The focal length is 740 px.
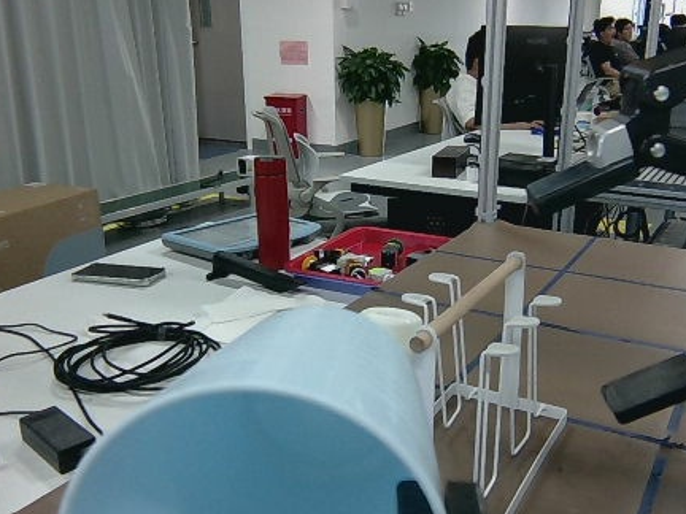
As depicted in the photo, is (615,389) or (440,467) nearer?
(615,389)

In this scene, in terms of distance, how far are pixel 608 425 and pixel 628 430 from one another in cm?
2.0

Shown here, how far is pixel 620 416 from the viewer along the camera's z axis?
0.286 metres

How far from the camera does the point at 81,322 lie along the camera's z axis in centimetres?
124.2

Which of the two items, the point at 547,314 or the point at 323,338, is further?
the point at 547,314

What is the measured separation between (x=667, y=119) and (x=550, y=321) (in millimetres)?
811

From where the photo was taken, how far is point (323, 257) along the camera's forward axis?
143.5 cm

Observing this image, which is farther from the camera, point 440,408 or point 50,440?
point 50,440

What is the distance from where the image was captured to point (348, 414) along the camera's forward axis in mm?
138

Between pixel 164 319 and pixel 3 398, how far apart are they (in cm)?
30.1

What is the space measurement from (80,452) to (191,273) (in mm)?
652

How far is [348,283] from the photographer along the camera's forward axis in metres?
1.315

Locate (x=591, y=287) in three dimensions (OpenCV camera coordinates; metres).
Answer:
(0.395, 0.049, 1.147)

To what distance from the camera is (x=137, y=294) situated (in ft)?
4.485

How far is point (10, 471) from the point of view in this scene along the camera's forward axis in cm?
84.0

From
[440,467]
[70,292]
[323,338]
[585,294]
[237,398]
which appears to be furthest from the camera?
[70,292]

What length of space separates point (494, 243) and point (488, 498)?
783mm

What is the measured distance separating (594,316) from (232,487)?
36.59 inches

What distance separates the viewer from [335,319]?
7.88 inches

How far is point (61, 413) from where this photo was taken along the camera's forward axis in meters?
0.908

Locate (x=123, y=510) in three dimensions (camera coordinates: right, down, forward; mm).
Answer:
(-48, 56, 165)

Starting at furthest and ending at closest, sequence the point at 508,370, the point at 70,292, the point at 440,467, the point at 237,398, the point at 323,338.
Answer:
the point at 70,292 > the point at 508,370 > the point at 440,467 > the point at 237,398 > the point at 323,338

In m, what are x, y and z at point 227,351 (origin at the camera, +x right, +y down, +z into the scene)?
(-0.027, 0.022, 0.174)
